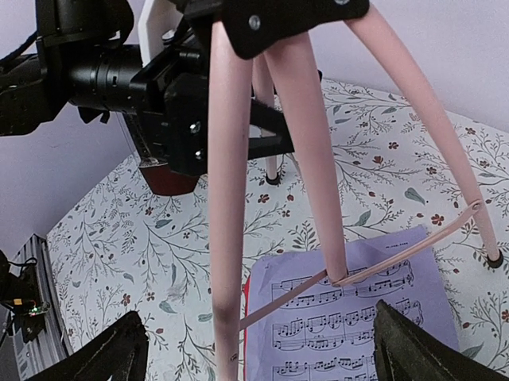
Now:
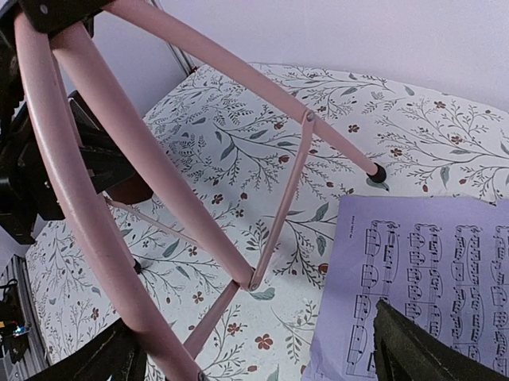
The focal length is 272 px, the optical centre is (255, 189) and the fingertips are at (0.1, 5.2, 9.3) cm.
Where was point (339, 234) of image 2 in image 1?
[381, 240]
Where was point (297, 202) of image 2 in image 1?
[342, 206]
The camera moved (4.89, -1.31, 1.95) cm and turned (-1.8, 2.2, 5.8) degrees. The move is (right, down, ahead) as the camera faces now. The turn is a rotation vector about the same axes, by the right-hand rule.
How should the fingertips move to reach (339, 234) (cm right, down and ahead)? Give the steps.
In image 1: (381, 240)
Lens distortion: too large to triangulate
Depth by eye ≈ 27.3 cm
Right of the camera ≈ 8.8 cm
Down from the camera ≈ 4.8 cm
From the fingertips = (right, down, depth) − fingertips = (8.8, 4.8, 27.3) − (0.1, 5.2, 9.3) = (8.7, -0.4, 18.0) cm
Is that point where the fingertips would close? no
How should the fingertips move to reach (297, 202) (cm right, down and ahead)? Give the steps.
In image 1: (342, 206)
Lens distortion: too large to triangulate
Depth by eye ≈ 31.8 cm
Right of the camera = (x − centre x) × depth ÷ focal length = (297 − 255) × 31.8 ÷ 272 = 4.9 cm
Down from the camera = (y − centre y) × depth ÷ focal length = (202 − 189) × 31.8 ÷ 272 = 1.5 cm
From the fingertips = (right, down, depth) − fingertips = (4.9, 1.5, 31.8) − (0.1, 5.2, 9.3) = (4.8, -3.7, 22.5) cm
Is that point where the fingertips would close? no
